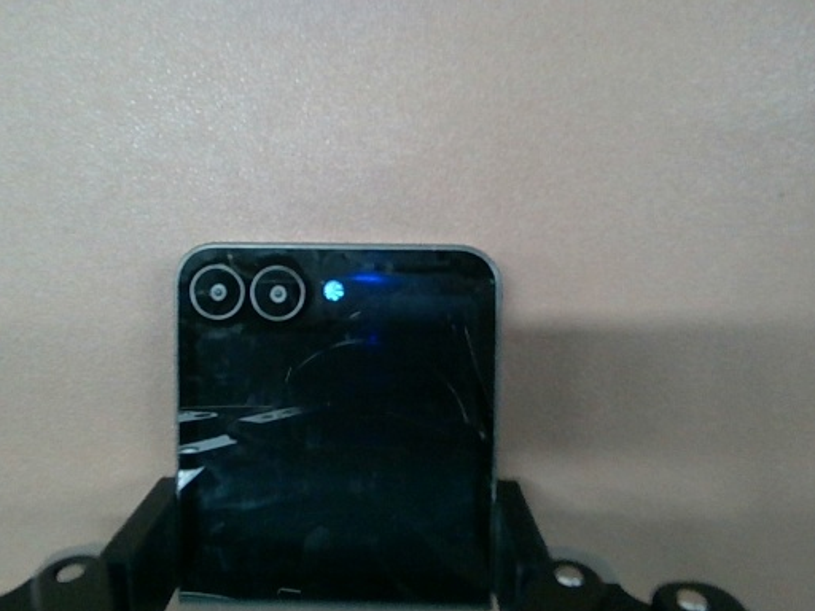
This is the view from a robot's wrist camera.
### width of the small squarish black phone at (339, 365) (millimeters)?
About 70 millimeters.

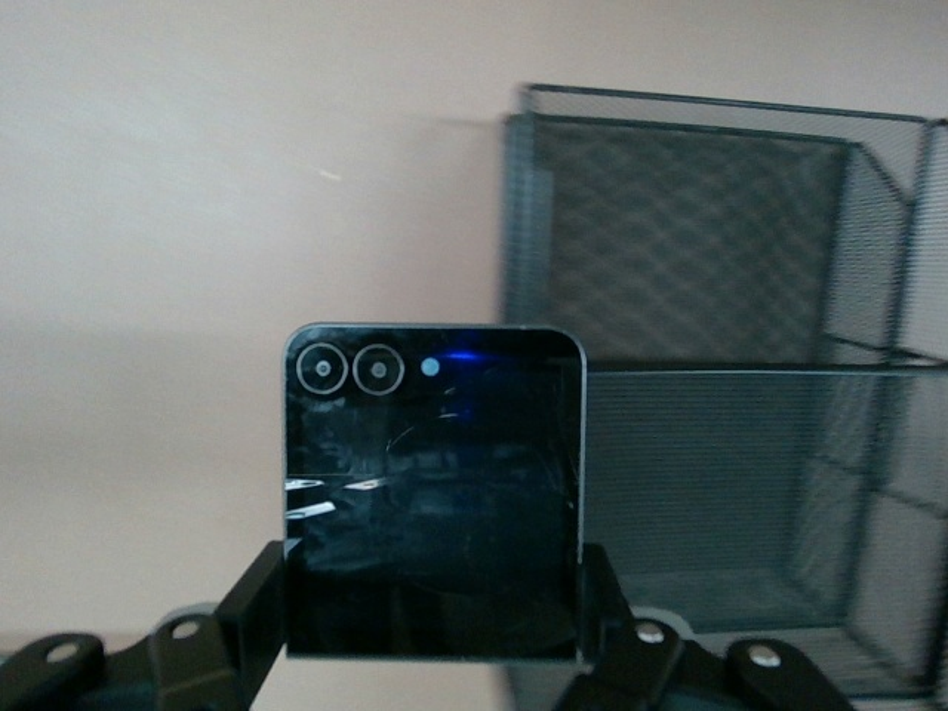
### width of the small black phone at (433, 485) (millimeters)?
About 73 millimeters.

